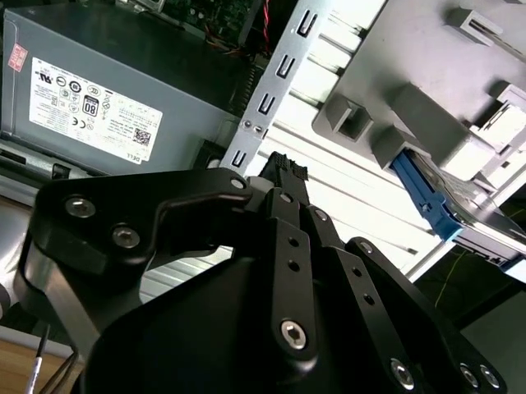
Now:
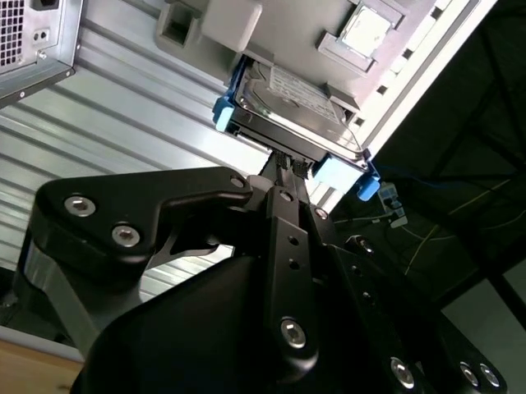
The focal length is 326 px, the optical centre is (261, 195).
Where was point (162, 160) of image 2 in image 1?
hidden
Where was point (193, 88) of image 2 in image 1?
[337, 163]
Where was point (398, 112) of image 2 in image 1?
[516, 181]
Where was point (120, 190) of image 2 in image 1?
on the gripper
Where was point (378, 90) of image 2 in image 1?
[502, 165]
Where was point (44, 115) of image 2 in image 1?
hidden
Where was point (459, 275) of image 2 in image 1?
[492, 289]
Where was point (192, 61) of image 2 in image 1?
[343, 143]
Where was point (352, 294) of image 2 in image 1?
on the gripper
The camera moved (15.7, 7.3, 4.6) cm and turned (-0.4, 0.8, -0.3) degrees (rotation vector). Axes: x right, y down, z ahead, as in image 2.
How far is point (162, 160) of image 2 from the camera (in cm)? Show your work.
Same point in image 1: hidden, so can't triangulate
Estimated depth: about 39.3 cm
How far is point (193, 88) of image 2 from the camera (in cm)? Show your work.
Same point in image 1: (337, 163)
Lens distortion: small
Corrected for the turn = (337, 163) rotated by (0.4, -0.8, 0.3) degrees = (332, 161)
Disparity in x = 332 - 193 = 139 px
Pixels from centre = 332 - 261 = 71 px
Depth = (focal length * move right - pixels from centre * move ahead) / disparity = (326 * 15.7 - 71 * 4.6) / 139 = (5118.2 - 326.6) / 139 = 4791.6 / 139 = 34.5 cm
